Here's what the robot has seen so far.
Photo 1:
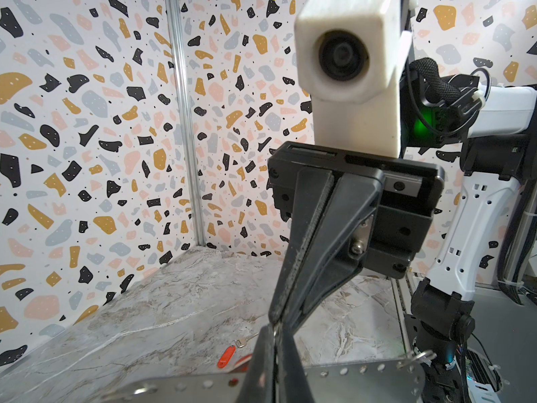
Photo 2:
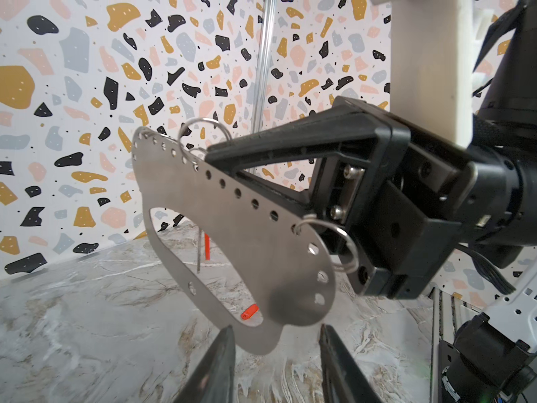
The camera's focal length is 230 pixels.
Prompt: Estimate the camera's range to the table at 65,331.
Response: 0.377 metres.

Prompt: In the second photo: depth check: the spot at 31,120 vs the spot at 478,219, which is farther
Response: The spot at 31,120.

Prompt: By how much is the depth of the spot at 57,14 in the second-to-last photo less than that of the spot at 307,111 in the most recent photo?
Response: 0.275 metres.

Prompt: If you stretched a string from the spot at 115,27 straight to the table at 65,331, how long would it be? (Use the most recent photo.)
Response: 0.553 metres.

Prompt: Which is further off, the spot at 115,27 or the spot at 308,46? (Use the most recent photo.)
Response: The spot at 308,46.

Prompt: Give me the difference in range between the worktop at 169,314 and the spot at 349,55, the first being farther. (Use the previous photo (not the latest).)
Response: 0.471 metres.

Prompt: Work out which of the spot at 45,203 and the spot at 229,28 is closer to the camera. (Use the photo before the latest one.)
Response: The spot at 45,203.

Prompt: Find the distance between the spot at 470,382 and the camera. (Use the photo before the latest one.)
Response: 0.368 metres.

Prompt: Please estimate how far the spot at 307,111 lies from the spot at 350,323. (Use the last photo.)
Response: 0.634 metres.

